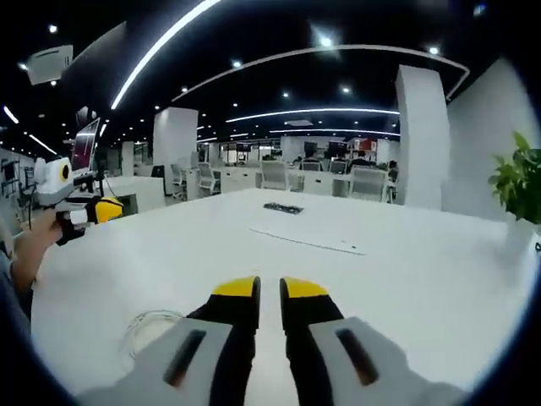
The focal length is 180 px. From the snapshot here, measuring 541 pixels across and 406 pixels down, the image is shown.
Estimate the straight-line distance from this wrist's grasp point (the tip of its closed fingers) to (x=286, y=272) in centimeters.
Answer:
16.7

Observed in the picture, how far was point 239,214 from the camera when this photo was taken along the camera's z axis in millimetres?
602

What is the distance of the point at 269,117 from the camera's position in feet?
15.035

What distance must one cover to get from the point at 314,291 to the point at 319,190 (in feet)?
7.256

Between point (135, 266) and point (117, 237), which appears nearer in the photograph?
point (135, 266)

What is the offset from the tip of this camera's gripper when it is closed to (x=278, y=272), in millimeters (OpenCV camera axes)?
(3, 65, 155)

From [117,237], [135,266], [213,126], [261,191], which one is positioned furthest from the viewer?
[213,126]

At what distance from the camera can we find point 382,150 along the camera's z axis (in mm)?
4197

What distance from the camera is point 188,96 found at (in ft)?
12.267

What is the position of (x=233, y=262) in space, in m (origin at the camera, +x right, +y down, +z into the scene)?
(-0.066, 0.113, 0.309)

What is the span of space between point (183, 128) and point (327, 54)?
3.910m

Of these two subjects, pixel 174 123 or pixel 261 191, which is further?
pixel 174 123

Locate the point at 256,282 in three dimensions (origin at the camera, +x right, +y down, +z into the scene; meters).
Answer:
(-0.008, 0.051, 0.103)

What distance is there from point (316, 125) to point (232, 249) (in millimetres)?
4893

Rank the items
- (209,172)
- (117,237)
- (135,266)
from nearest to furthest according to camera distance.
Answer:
(135,266) → (117,237) → (209,172)

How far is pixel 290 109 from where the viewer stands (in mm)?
4366

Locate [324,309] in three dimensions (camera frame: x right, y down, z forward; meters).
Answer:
(0.027, 0.053, 0.073)

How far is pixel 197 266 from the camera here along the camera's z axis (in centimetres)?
28.7

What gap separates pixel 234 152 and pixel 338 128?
3.017 metres

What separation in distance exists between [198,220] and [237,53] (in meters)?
3.084

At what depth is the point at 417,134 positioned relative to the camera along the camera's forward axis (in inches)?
62.17

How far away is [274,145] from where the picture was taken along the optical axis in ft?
15.393

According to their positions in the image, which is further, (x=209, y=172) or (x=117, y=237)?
(x=209, y=172)

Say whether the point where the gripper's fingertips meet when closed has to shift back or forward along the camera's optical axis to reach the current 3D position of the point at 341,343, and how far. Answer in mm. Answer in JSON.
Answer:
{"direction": "back", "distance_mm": 81}

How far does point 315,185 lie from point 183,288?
2151 millimetres

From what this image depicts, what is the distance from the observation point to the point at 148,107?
12.019 ft

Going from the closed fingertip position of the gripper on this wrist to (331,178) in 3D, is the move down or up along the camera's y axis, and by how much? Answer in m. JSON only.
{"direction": "up", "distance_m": 0.336}
